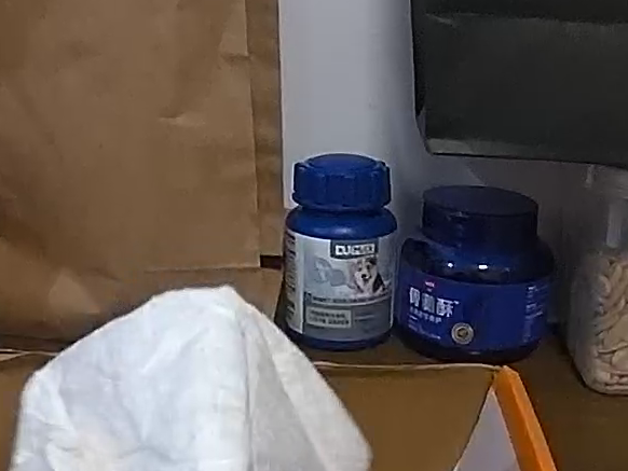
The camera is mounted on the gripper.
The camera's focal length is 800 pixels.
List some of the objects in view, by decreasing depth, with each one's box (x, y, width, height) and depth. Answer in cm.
- blue supplement bottle: [283, 154, 114, 195], 42.3 cm
- dark blue jar: [396, 185, 159, 179], 40.0 cm

